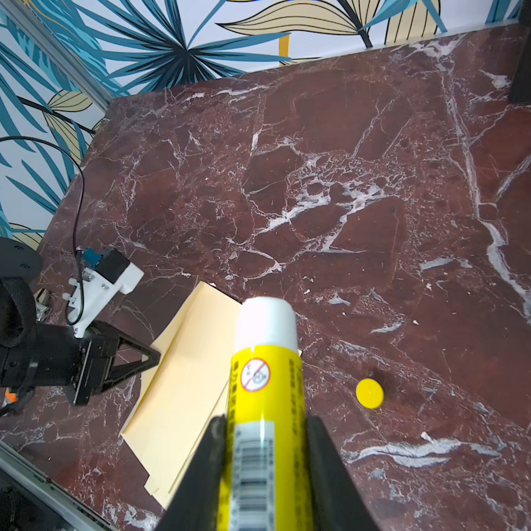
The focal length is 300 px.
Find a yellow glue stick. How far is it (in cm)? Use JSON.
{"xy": [266, 485], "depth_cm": 6.9}
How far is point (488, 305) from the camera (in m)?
0.301
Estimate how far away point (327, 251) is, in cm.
38.9
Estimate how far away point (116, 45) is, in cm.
64.7
